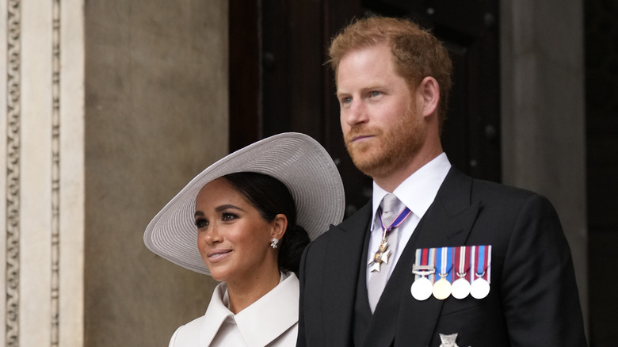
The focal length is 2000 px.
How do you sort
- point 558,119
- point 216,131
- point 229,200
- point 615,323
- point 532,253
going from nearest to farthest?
point 532,253, point 229,200, point 216,131, point 558,119, point 615,323

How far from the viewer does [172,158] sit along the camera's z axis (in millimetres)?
8164

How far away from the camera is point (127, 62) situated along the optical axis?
790 cm

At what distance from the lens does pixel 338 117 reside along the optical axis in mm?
8852

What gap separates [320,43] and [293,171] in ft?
6.28

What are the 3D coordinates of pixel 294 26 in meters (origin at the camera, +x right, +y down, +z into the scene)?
(-0.06, -0.65, 8.84)

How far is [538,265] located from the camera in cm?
466

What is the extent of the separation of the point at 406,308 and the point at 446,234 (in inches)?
8.7

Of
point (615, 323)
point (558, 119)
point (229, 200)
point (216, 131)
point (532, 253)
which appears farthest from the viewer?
point (615, 323)

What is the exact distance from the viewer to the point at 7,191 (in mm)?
7934

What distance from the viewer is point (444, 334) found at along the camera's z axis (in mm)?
4727

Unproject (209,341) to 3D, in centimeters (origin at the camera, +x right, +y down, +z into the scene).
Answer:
(-34, 57, 677)

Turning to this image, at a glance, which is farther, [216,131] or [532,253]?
[216,131]

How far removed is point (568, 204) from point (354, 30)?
718 cm

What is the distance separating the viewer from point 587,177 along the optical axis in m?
17.6

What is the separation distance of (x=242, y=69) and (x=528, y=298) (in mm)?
4406

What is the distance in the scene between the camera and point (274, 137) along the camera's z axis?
668 centimetres

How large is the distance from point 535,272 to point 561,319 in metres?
0.13

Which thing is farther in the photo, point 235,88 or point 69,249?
point 235,88

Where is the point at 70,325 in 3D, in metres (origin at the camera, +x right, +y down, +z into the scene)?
(-0.89, 0.57, 7.50)

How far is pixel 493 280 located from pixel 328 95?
417cm

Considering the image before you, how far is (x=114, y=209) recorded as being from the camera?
7.68 meters

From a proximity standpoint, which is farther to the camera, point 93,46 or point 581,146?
point 581,146
